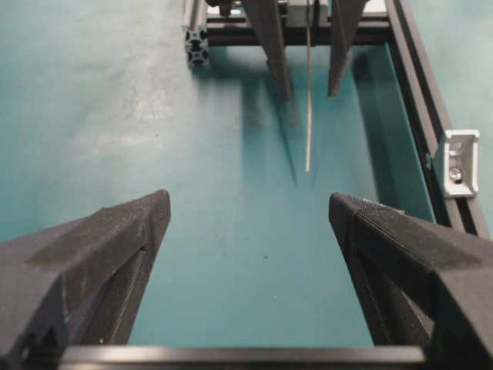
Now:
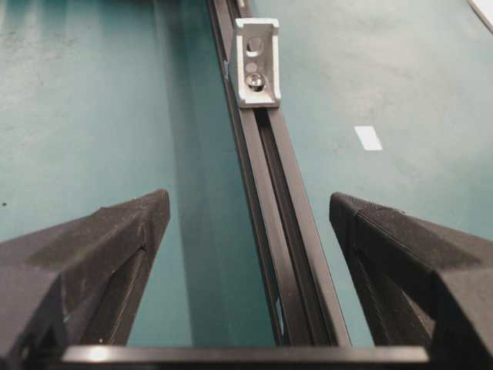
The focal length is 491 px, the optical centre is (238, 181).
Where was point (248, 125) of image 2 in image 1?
[451, 211]
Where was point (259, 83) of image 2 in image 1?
[459, 177]
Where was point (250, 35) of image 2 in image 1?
[454, 141]
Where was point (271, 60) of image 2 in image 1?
[470, 160]
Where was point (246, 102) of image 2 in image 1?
[450, 193]
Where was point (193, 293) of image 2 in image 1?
hidden
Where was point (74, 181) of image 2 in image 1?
[312, 242]
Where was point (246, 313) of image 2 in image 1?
hidden
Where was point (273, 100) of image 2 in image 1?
[471, 192]
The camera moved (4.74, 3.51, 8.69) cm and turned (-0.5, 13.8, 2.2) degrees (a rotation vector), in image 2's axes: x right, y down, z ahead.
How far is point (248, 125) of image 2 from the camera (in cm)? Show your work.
In image 1: (451, 211)
Lens distortion: small
Corrected for the turn = (451, 211) rotated by (0.5, -13.8, -2.2) degrees = (322, 199)
Disparity in x = 322 − 248 = 74 px
Pixels from centre = 322 − 238 = 84 px
Depth = (focal length × move right − pixels from centre × move ahead) / disparity = (491 × 4.74 − 84 × 8.69) / 74 = (2327.34 − 729.96) / 74 = 1597.38 / 74 = 21.6 cm
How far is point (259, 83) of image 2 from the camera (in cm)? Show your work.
In image 1: (459, 177)
Lens distortion: small
Corrected for the turn = (459, 177) rotated by (0.5, -13.8, -2.2) degrees = (328, 167)
Disparity in y = 167 − 83 = 84 px
Pixels from centre = 167 − 181 = -14 px
Depth = (focal length × move down − pixels from centre × move ahead) / disparity = (491 × 3.51 − (-14) × 8.69) / 84 = (1723.41 − (-121.66)) / 84 = 1845.07 / 84 = 22.0 cm
